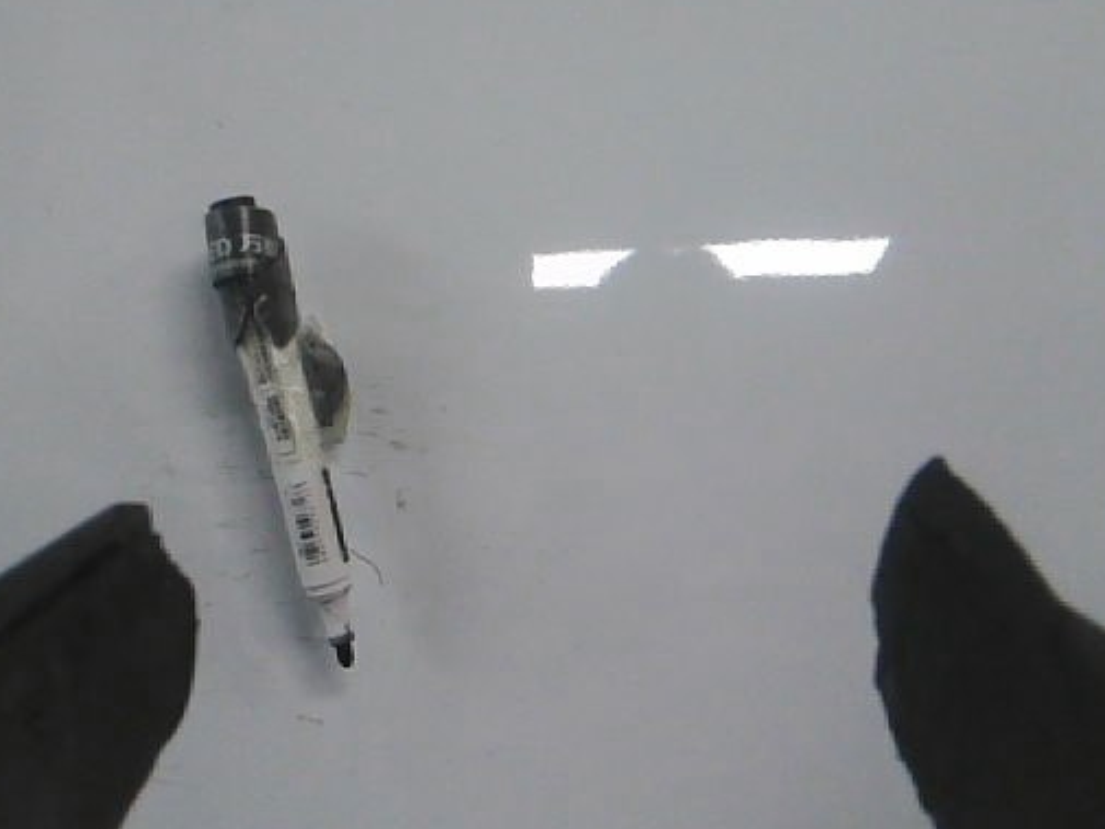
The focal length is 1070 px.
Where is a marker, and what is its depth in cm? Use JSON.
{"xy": [250, 265], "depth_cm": 29.7}
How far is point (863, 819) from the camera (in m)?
0.340
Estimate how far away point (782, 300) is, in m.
0.336
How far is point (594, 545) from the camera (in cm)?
33.5
